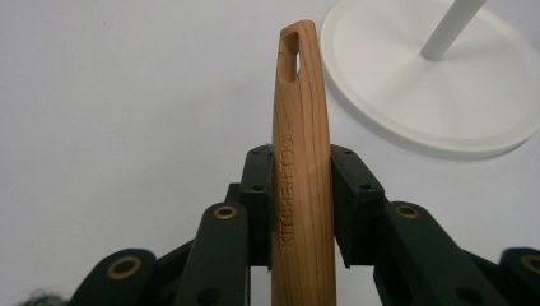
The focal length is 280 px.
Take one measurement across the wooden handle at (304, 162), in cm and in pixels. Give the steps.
True size ≈ 1.8 cm
Edge pixels: (275, 163), (329, 162)
Size in the image = √((329 − 275)² + (163 − 162)²) = 54 px
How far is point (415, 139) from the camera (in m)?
0.21
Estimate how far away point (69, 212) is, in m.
0.17
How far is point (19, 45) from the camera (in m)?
0.24
